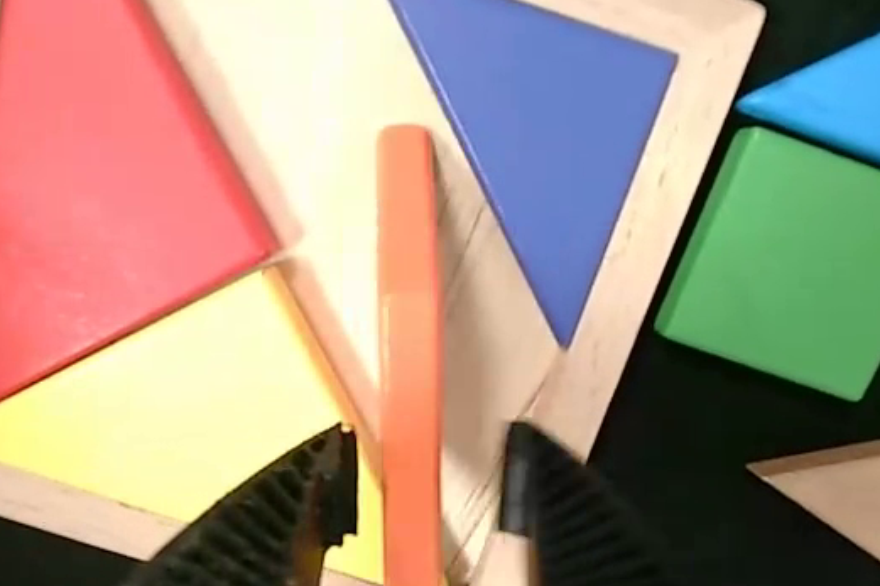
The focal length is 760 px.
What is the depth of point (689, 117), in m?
0.12
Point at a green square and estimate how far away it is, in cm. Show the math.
Position in the image: (813, 250)
Edges: (762, 371), (851, 161)
Size in pixels = √((851 − 762)² + (371 − 161)²) = 228 px
Actual size ≈ 3.7 cm
Depth = focal length × actual size ÷ size in pixels = 760 × 3.7 ÷ 228 = 12.3 cm
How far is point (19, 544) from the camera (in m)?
0.15
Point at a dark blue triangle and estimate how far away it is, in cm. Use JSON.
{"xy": [549, 98], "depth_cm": 12.3}
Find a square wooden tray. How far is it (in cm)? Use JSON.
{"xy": [298, 100], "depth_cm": 13.0}
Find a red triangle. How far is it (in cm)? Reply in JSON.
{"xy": [114, 210], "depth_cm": 13.3}
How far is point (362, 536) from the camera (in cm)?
14.5
